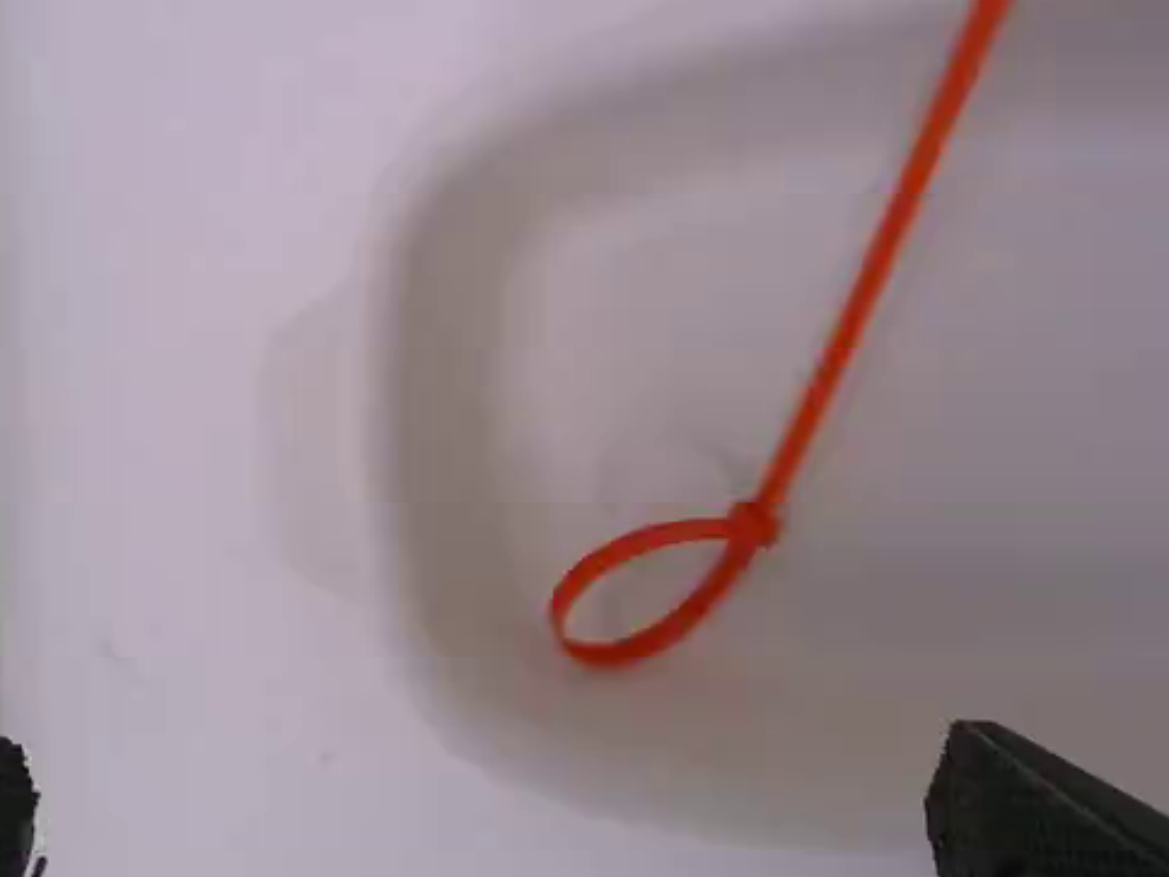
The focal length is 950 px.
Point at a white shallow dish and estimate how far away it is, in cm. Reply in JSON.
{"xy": [629, 245], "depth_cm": 21.2}
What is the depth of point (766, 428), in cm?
20.1
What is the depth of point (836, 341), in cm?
19.5
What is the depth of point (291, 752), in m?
0.25
